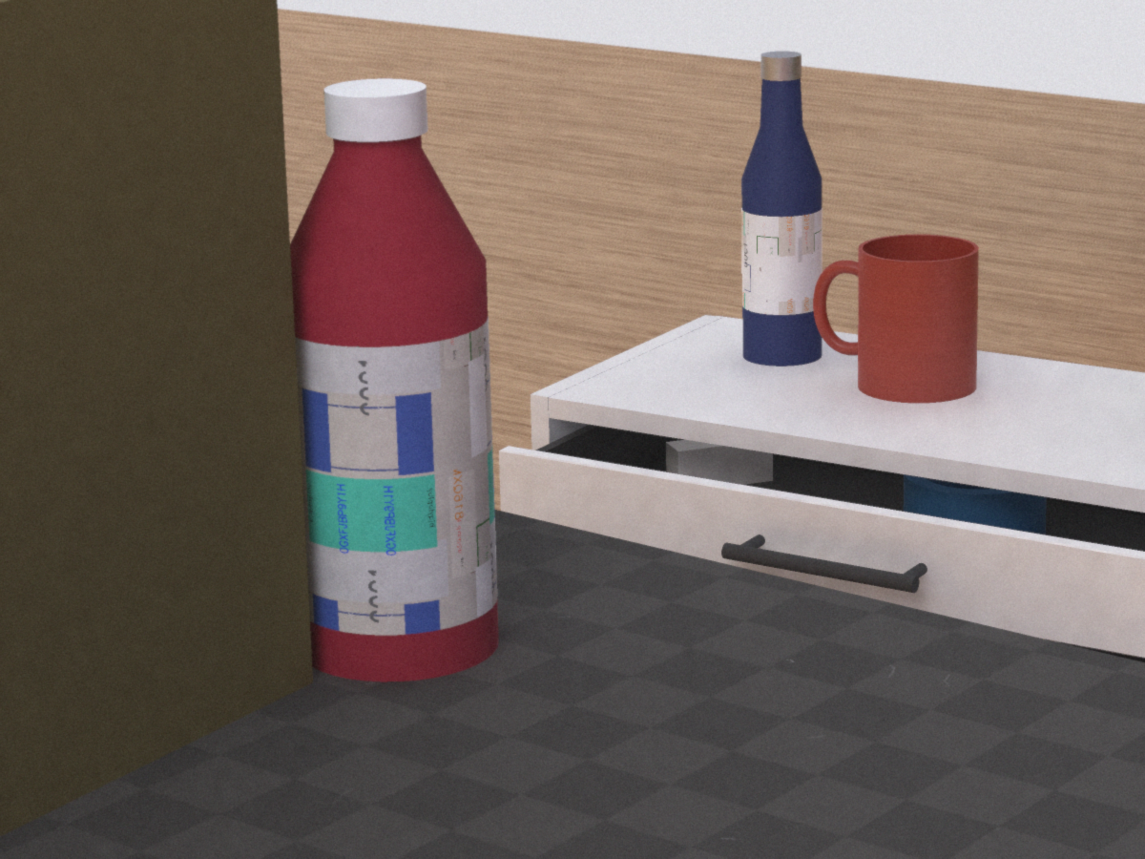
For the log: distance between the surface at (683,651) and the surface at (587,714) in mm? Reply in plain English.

About 57 mm apart.

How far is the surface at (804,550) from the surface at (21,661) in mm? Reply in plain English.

Roughly 1250 mm.

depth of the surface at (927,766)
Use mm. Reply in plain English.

Depth: 831 mm.

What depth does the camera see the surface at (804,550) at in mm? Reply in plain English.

Roughly 2011 mm.

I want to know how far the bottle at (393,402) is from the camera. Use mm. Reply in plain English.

Roughly 877 mm from the viewpoint.

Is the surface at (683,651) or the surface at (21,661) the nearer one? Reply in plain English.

The surface at (21,661) is in front.

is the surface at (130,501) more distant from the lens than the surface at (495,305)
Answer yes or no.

No

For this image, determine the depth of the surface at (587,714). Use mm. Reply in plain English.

I'd estimate 873 mm.

